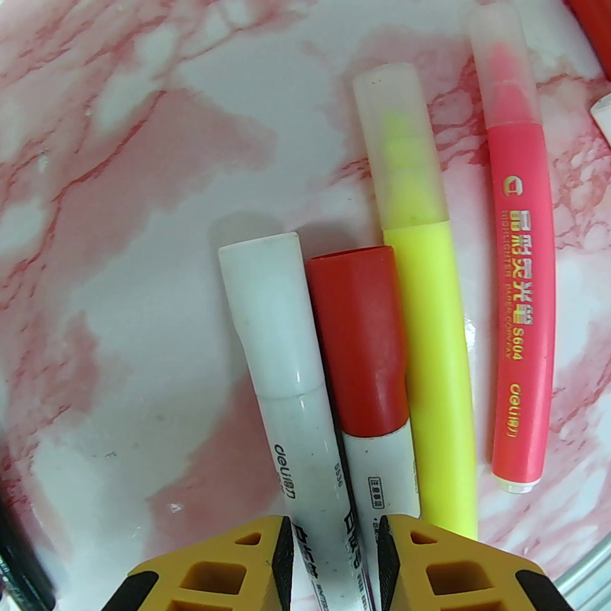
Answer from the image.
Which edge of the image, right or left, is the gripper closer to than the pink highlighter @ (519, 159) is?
Left.
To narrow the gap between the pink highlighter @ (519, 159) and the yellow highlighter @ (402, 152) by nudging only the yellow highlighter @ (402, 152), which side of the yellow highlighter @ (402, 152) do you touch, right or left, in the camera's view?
Left.
